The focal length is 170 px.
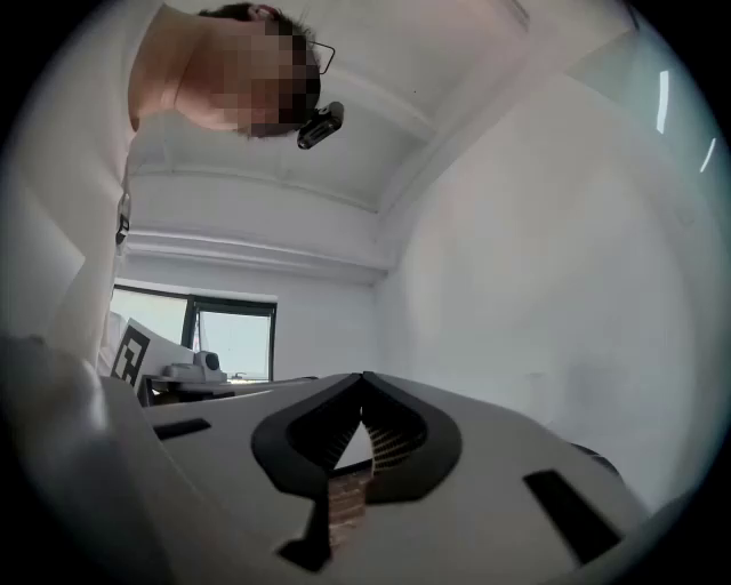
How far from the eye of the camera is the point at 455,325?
1.04 meters

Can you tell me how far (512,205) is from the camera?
2.372ft

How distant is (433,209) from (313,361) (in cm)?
170.4

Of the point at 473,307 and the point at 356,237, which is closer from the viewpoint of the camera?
the point at 473,307

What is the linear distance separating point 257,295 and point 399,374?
153.0cm

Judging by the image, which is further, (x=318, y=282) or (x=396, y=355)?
(x=318, y=282)

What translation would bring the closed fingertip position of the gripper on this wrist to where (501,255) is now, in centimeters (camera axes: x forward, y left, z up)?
(68.6, -74.9, 24.6)

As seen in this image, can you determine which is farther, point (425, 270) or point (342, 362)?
point (342, 362)

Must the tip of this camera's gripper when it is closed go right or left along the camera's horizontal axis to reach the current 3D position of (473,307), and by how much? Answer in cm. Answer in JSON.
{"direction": "right", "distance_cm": 64.9}

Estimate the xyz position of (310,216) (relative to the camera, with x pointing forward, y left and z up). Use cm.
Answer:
(187.1, 65.4, 86.6)

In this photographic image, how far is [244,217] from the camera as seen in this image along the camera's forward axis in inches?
60.10

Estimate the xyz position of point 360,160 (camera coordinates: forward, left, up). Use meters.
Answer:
(1.781, 0.070, 1.560)

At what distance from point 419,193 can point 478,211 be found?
72.7 centimetres

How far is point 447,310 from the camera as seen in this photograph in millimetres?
1112

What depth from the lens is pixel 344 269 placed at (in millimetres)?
1669

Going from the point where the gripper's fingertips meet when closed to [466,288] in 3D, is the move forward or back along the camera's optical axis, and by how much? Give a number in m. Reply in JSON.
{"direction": "forward", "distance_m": 0.885}

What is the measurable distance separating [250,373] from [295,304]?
0.86 meters

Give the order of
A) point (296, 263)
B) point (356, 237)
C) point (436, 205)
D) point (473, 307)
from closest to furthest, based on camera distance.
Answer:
point (473, 307) → point (436, 205) → point (296, 263) → point (356, 237)

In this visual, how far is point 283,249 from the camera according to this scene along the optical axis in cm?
126.5

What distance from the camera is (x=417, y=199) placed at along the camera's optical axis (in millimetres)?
1489

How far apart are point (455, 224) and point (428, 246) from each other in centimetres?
28.0

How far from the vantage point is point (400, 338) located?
1539 millimetres

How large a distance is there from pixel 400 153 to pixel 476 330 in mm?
2047

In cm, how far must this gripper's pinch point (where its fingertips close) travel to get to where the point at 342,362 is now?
166.5

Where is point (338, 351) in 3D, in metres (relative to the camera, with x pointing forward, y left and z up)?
(1.645, 0.273, -0.602)

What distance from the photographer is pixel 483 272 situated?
0.89 metres

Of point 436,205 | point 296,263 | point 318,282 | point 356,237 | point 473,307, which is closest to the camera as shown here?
point 473,307
